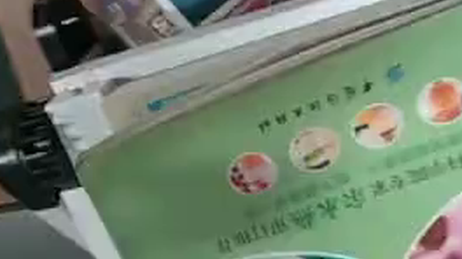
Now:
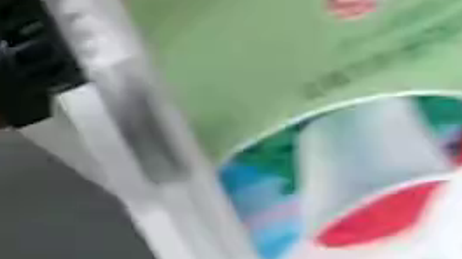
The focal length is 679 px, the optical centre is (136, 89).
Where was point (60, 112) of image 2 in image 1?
[63, 205]
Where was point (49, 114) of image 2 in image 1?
[57, 204]
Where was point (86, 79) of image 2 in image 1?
[81, 182]
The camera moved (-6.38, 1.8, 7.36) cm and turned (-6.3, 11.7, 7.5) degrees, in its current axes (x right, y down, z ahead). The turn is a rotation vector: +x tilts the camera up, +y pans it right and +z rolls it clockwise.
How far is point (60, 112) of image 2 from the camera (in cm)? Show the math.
Match in image 1: (63, 205)
Lens distortion: small
Without the rotation = (63, 205) rotated by (6.3, -11.7, -7.5) degrees = (-69, 150)
Disparity in x = -69 - 60 = -129 px
Pixels from centre = -69 - 136 = -205 px
Depth = (focal length × move right - pixels from centre × move ahead) / disparity = (679 × (-6.38) - (-205) × 7.36) / (-129) = (-4332.02 - (-1508.8)) / (-129) = -2823.22 / (-129) = 21.9 cm
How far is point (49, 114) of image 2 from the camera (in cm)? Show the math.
Match in image 1: (57, 204)
Lens distortion: small
Without the rotation = (57, 204) rotated by (6.3, -11.7, -7.5) degrees = (-75, 150)
Disparity in x = -75 - 49 = -124 px
Pixels from centre = -75 - 136 = -211 px
Depth = (focal length × move right - pixels from centre × move ahead) / disparity = (679 × (-6.38) - (-211) × 7.36) / (-124) = (-4332.02 - (-1552.96)) / (-124) = -2779.06 / (-124) = 22.4 cm
